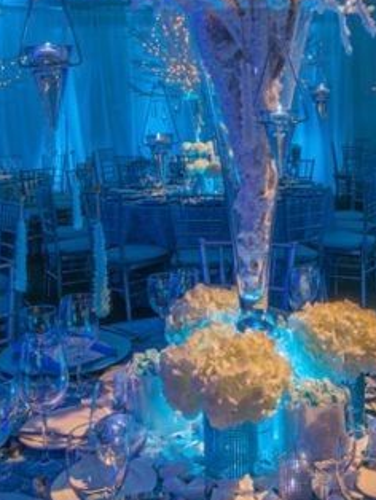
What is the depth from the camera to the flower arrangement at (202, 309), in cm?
168.6
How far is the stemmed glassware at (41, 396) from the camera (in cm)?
151.9
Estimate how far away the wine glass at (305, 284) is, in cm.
191.3
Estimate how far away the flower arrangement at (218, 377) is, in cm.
128.3
